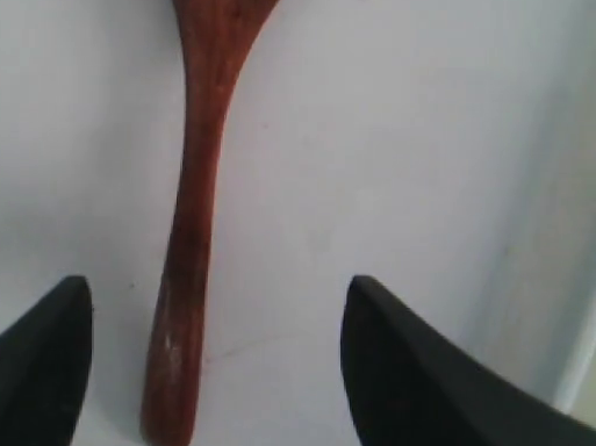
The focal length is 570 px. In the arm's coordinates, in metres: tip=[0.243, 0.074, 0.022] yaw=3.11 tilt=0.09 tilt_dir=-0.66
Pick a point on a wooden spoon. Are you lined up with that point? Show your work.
Wooden spoon: pixel (201, 185)
Going straight down, the gripper lands at: (227, 256)
Gap right in the picture ≈ -0.007 m
Gap up in the picture ≈ 0.022 m
Picture right, in the arm's axes = (cos(yaw), sin(yaw)) = (cos(3.11), sin(3.11)) = (-1.000, 0.032)
Picture up, in the arm's axes = (-sin(yaw), cos(yaw)) = (-0.032, -1.000)
Move = gap right × picture right + gap up × picture up = -0.007 × (-1.000, 0.032) + 0.022 × (-0.032, -1.000) = (0.006, -0.022) m
New position = tip + move = (0.243, 0.074) + (0.006, -0.022) = (0.249, 0.052) m
Length of the move = √(0.006² + (-0.022)²) = 0.023 m
Lined up (within 0.02 m)? 0.023 ≥ 0.02, so no
